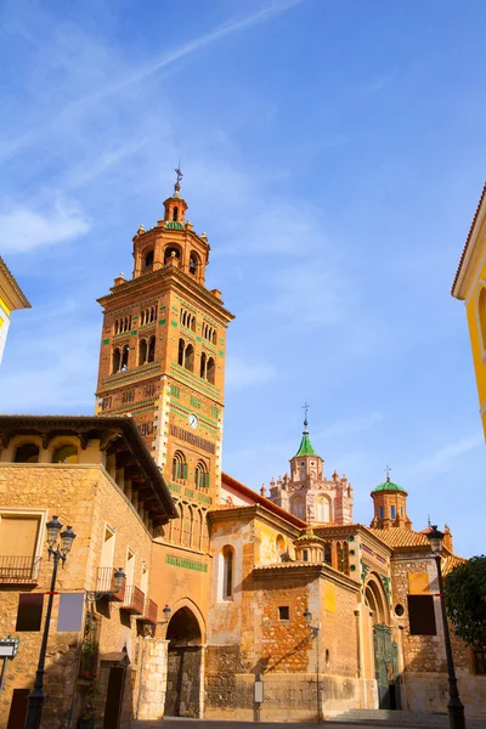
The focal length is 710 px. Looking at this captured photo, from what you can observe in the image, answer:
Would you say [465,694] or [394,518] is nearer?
[465,694]

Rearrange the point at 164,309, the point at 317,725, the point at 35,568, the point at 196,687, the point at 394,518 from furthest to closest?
the point at 394,518, the point at 164,309, the point at 196,687, the point at 317,725, the point at 35,568

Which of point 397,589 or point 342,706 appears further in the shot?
point 397,589

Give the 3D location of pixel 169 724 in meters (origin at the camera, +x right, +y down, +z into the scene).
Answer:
(-2.39, 11.72, 22.94)

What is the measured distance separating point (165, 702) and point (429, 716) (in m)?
11.2

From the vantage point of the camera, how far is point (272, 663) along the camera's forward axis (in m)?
27.9

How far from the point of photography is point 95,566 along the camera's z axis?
55.5ft

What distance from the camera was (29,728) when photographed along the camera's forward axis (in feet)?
37.8

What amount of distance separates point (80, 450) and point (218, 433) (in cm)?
1707

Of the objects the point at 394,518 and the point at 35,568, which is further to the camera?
the point at 394,518

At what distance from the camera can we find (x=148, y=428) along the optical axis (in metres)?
31.2

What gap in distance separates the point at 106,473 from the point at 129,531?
12.8 feet

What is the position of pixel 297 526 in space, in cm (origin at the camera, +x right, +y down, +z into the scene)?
(291, 872, 3794)

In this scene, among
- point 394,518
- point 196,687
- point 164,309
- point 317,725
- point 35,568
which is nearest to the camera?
point 35,568

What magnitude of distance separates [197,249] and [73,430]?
21.9 metres

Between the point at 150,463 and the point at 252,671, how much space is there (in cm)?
1237

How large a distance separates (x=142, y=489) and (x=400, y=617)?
2178 centimetres

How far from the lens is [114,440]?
18.0 metres

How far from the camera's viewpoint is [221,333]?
37531 millimetres

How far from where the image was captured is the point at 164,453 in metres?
30.5

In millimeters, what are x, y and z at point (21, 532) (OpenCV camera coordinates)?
(-5266, 3996, 16750)

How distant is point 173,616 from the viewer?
30.1 metres

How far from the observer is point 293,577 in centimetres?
2894
